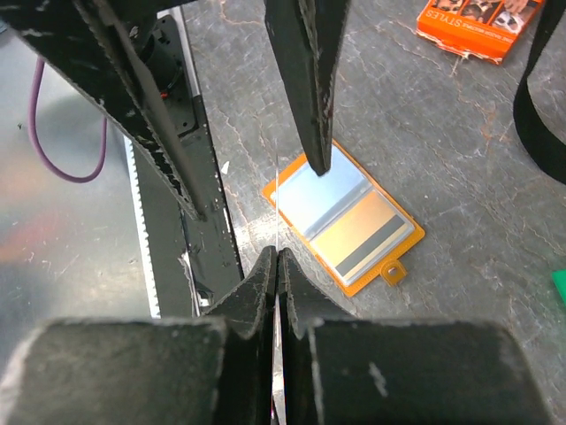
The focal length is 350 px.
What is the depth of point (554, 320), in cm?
30.9
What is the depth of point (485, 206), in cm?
34.3
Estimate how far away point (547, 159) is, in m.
0.327
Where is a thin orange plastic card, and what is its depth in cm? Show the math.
Location: (355, 227)
Endpoints: (293, 162), (400, 278)
Span in the image = √((400 - 293)² + (278 - 162)²) = 158 px
Real span ≈ 17.3 cm
Distance = focal length × real span / span in the image = 350 × 17.3 / 158 = 38.3 cm
